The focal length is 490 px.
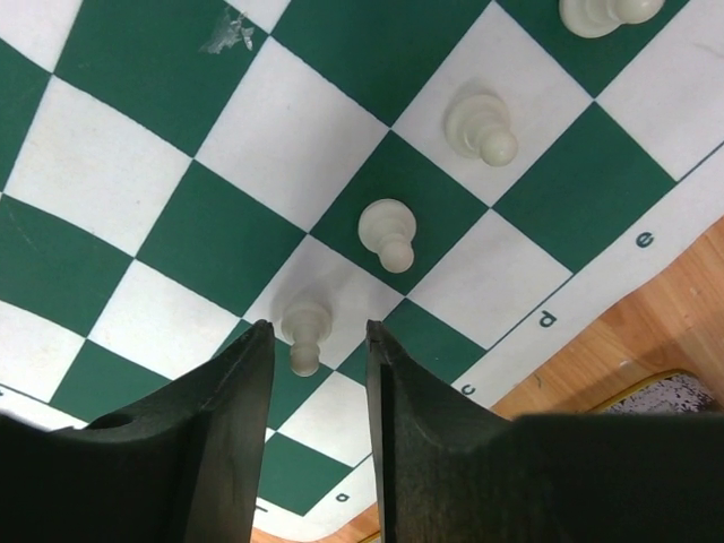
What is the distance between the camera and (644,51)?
120mm

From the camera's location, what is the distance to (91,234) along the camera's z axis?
5.30 inches

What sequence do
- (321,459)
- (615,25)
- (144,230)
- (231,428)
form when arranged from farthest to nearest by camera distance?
(321,459)
(144,230)
(615,25)
(231,428)

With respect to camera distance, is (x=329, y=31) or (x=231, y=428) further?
(x=329, y=31)

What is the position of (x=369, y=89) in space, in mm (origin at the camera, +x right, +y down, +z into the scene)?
(2, -45, 120)

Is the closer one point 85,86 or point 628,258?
point 85,86

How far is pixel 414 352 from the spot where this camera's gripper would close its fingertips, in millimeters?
36

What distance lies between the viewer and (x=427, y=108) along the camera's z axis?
0.123 m

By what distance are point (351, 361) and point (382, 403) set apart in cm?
6.8

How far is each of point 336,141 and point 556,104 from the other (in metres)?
0.056

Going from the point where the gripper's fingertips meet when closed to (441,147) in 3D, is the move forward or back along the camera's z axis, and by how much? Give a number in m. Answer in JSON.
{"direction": "back", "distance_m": 0.020}

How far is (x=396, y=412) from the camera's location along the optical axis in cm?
8.5

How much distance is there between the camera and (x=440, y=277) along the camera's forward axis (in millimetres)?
150

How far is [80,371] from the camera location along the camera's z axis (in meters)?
0.160

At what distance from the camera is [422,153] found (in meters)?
0.129

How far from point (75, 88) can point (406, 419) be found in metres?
0.109

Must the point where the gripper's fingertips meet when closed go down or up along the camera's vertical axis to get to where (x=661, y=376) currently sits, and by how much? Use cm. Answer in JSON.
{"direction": "down", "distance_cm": 1.9}

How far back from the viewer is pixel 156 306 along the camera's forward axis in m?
0.149

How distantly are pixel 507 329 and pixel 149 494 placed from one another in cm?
13.0

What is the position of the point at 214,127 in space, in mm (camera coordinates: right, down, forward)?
(-38, -37, 122)

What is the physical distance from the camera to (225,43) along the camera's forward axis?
112 mm

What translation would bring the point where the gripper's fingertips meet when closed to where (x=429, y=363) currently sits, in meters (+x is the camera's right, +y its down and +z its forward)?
(0.036, 0.013, 0.019)

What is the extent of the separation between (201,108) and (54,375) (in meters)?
0.108

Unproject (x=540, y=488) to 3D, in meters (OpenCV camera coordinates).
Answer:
(0.012, 0.014, 0.032)

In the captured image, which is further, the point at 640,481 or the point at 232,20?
the point at 232,20

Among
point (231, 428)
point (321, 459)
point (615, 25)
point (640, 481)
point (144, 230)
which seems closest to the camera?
point (640, 481)

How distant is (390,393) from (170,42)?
94 mm
